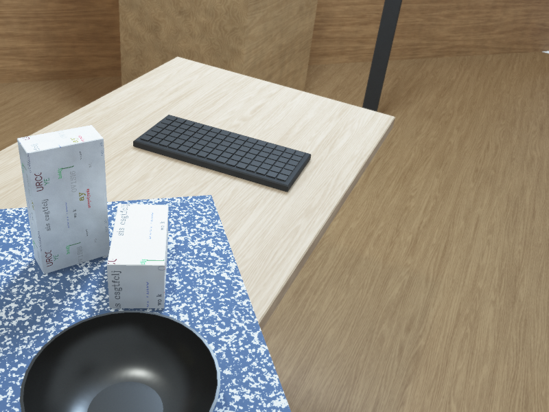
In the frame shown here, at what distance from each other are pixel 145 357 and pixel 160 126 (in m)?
0.562

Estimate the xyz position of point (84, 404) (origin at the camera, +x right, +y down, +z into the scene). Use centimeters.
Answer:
(-19.9, 20.7, 61.9)

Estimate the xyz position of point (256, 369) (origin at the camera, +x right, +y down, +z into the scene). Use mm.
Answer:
(-21, 189, 689)

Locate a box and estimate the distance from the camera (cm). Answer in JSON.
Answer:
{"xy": [138, 257], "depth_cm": 72.0}

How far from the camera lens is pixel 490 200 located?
8.487 feet

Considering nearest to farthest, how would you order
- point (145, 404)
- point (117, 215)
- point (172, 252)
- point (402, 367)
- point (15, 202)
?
point (145, 404) → point (117, 215) → point (172, 252) → point (15, 202) → point (402, 367)

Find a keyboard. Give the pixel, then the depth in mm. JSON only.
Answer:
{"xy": [225, 152], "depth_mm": 1075}

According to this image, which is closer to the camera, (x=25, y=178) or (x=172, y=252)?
(x=25, y=178)

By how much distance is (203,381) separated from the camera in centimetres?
63.2

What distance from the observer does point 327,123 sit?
1.257 m

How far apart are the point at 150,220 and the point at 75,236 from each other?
0.099 meters

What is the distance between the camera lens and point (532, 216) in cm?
251.7

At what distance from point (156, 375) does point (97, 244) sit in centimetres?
22.7

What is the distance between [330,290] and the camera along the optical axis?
1.987 m

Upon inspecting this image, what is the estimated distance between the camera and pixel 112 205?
92.4 centimetres

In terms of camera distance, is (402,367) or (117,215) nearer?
(117,215)

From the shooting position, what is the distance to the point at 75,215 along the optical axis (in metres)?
0.760

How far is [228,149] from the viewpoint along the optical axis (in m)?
1.081

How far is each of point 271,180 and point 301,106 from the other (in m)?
0.351
